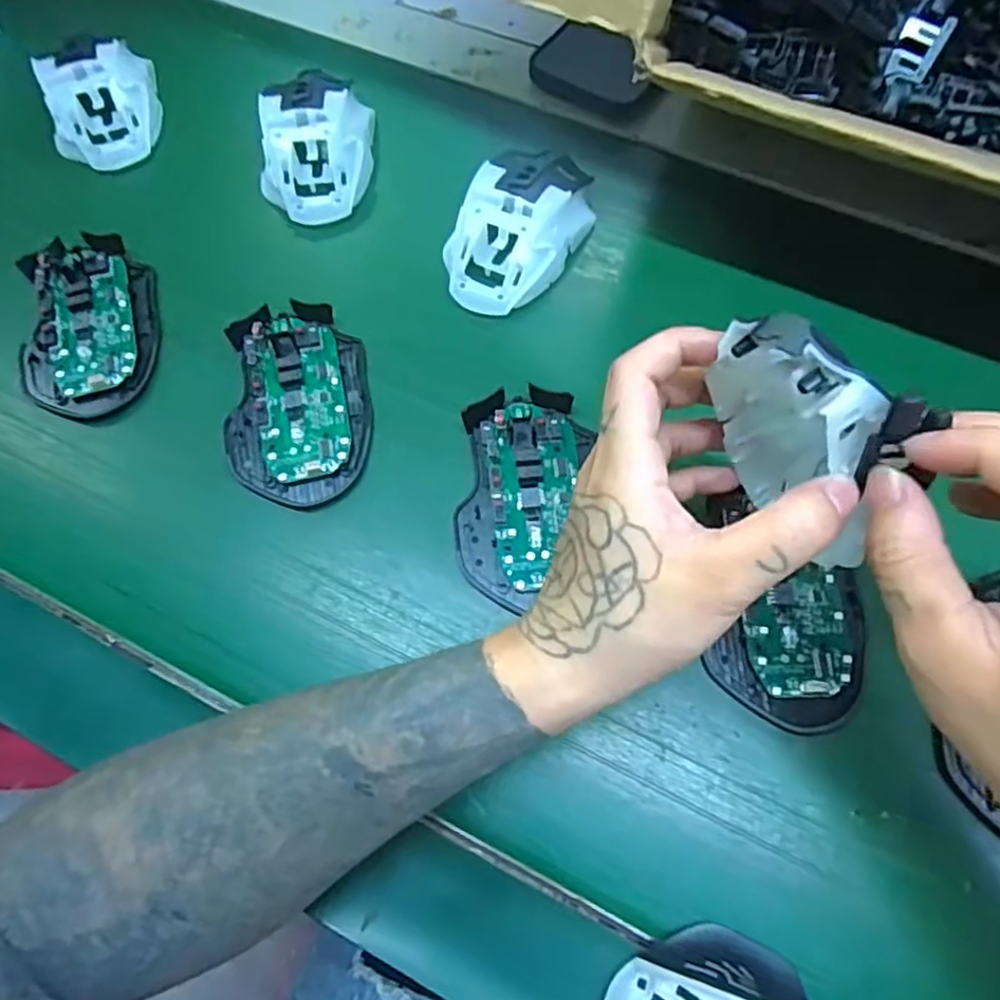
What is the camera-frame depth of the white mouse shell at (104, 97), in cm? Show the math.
Edge pixels: (88, 43), (121, 171)
True span across the view ≈ 8.5 cm
Span in pixels = √((121 - 88)² + (171 - 43)²) = 132 px
Focal length ≈ 690 px
Depth = focal length × true span / span in pixels = 690 × 8.5 / 132 = 44.4 cm
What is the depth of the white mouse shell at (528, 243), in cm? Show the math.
Edge pixels: (511, 150), (511, 314)
True span across the view ≈ 9.4 cm
Span in pixels = 314 - 150 = 164 px
Depth = focal length × true span / span in pixels = 690 × 9.4 / 164 = 39.5 cm
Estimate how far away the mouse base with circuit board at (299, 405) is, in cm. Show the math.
Edge pixels: (295, 300), (295, 509)
True span across the view ≈ 11.1 cm
Span in pixels = 509 - 300 = 209 px
Depth = focal length × true span / span in pixels = 690 × 11.1 / 209 = 36.6 cm
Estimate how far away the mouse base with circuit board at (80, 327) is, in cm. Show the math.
Edge pixels: (85, 232), (85, 422)
True span across the view ≈ 10.7 cm
Span in pixels = 422 - 232 = 190 px
Depth = focal length × true span / span in pixels = 690 × 10.7 / 190 = 38.9 cm
